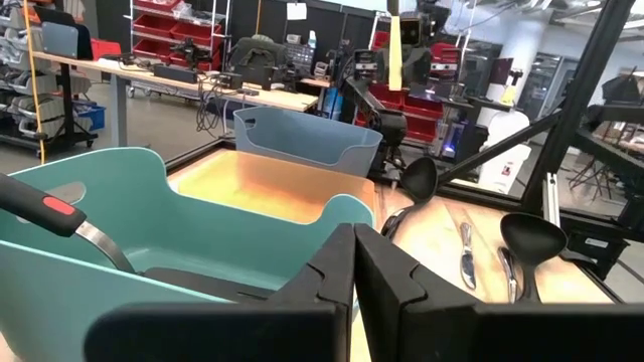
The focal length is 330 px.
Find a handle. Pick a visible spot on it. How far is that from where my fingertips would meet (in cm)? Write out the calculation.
Where the fingertips would meet: at (354, 241), depth ≈ 11.0 cm
Handle: at (25, 201), depth ≈ 22.6 cm
Ahead = object depth - fingertip depth = 22.6 - 11.0 = 11.6 cm
Right of the fingertips ≈ -22.0 cm
Down from the fingertips ≈ -0.7 cm
Distance = √(ahead² + right² + down²) = √(11.6² + (-22.0)² + (-0.7)²) = 24.9 cm
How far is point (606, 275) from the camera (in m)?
0.735
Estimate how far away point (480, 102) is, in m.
3.478
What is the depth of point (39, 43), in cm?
210.6
